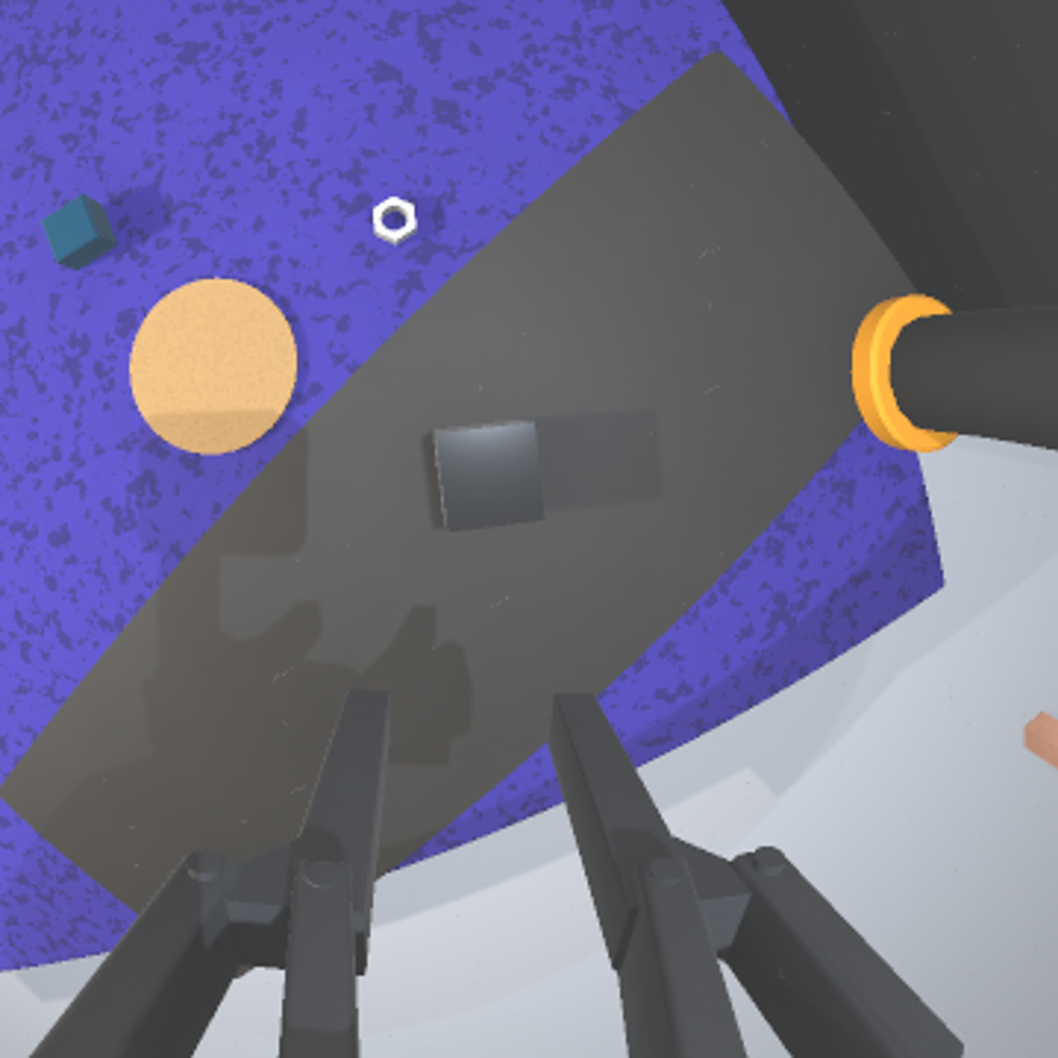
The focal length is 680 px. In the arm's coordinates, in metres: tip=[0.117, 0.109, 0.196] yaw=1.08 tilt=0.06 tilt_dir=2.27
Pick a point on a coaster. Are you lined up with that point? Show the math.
Coaster: at (213, 365)
Going straight down, the gripper lands at: (436, 529)
Gap right in the picture: about -0.111 m
Gap up in the picture: about 0.078 m
Picture right, in the arm's axes = (cos(yaw), sin(yaw)) = (cos(1.08), sin(1.08)) = (0.471, 0.882)
Picture up, in the arm's axes = (-sin(yaw), cos(yaw)) = (-0.882, 0.471)
Move = gap right * picture right + gap up * picture up = -0.111 * (0.471, 0.882) + 0.078 * (-0.882, 0.471) = (-0.121, -0.061) m
Target = tip + move = (0.117, 0.109) + (-0.121, -0.061) = (-0.004, 0.048) m
Length of the move = sqrt((-0.121)^2 + (-0.061)^2) = 0.136 m
Lined up (within 0.02 m)? 0.136 >= 0.02, so no
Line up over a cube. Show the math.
Cube: at (489, 474)
Going straight down, the gripper lands at: (436, 529)
Gap right in the picture: about 0.019 m
Gap up in the picture: about 0.032 m
Picture right, in the arm's axes = (cos(yaw), sin(yaw)) = (cos(1.08), sin(1.08)) = (0.471, 0.882)
Picture up, in the arm's axes = (-sin(yaw), cos(yaw)) = (-0.882, 0.471)
Move = gap right * picture right + gap up * picture up = 0.019 * (0.471, 0.882) + 0.032 * (-0.882, 0.471) = (-0.019, 0.032) m
Target = tip + move = (0.117, 0.109) + (-0.019, 0.032) = (0.098, 0.141) m
Length of the move = sqrt((-0.019)^2 + 0.032^2) = 0.037 m
Lined up to begin with (within 0.02 m)? 0.037 >= 0.02, so no
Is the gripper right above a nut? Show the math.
Nut: at (395, 207)
Going straight down, the gripper lands at: (436, 529)
Gap right in the picture: about -0.025 m
Gap up in the picture: about 0.155 m
Picture right, in the arm's axes = (cos(yaw), sin(yaw)) = (cos(1.08), sin(1.08)) = (0.471, 0.882)
Picture up, in the arm's axes = (-sin(yaw), cos(yaw)) = (-0.882, 0.471)
Move = gap right * picture right + gap up * picture up = -0.025 * (0.471, 0.882) + 0.155 * (-0.882, 0.471) = (-0.148, 0.051) m
Target = tip + move = (0.117, 0.109) + (-0.148, 0.051) = (-0.031, 0.160) m
Length of the move = sqrt((-0.148)^2 + 0.051^2) = 0.157 m
Lined up (within 0.02 m)? 0.157 >= 0.02, so no
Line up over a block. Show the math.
Block: at (77, 233)
Going straight down, the gripper lands at: (436, 529)
Gap right in the picture: about -0.178 m
Gap up in the picture: about 0.144 m
Picture right, in the arm's axes = (cos(yaw), sin(yaw)) = (cos(1.08), sin(1.08)) = (0.471, 0.882)
Picture up, in the arm's axes = (-sin(yaw), cos(yaw)) = (-0.882, 0.471)
Move = gap right * picture right + gap up * picture up = -0.178 * (0.471, 0.882) + 0.144 * (-0.882, 0.471) = (-0.211, -0.089) m
Target = tip + move = (0.117, 0.109) + (-0.211, -0.089) = (-0.094, 0.020) m
Length of the move = sqrt((-0.211)^2 + (-0.089)^2) = 0.229 m
Lined up to begin with (within 0.02 m)? 0.229 >= 0.02, so no
